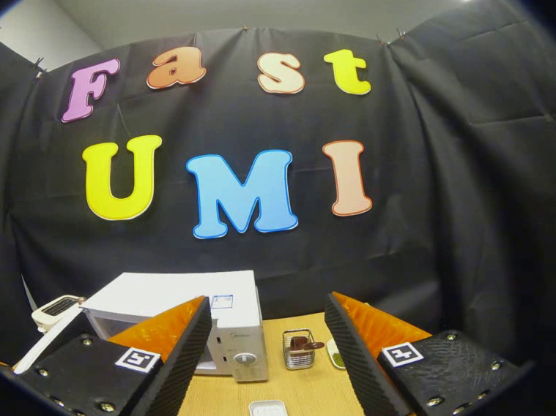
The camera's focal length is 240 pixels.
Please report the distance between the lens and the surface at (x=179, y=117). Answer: The surface at (x=179, y=117) sits about 67.8 cm away.
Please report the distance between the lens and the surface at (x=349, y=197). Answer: The surface at (x=349, y=197) sits about 83.1 cm away.
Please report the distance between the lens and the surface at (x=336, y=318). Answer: The surface at (x=336, y=318) sits about 12.4 cm away.
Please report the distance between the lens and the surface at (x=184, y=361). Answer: The surface at (x=184, y=361) sits about 7.8 cm away.
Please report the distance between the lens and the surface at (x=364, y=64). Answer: The surface at (x=364, y=64) sits about 82.7 cm away.
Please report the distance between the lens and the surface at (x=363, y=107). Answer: The surface at (x=363, y=107) sits about 84.1 cm away.
